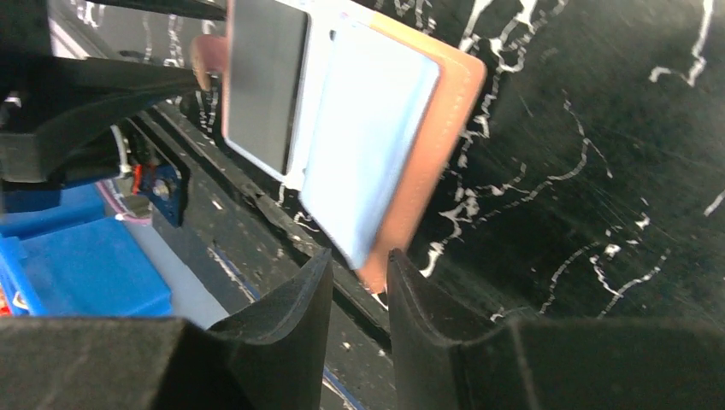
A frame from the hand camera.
Input: what is distance of the card holder at <381, 80> to the camera
Reply in plain English.
Output: The camera sees the card holder at <381, 80> at a depth of 0.139 m.
Input: How far to the left or right of where the gripper is pointing is the card holder at <381, 80>? Reply in plain English.
Output: Lining my fingers up with the card holder at <381, 80> takes a sideways move of 0.009 m right.
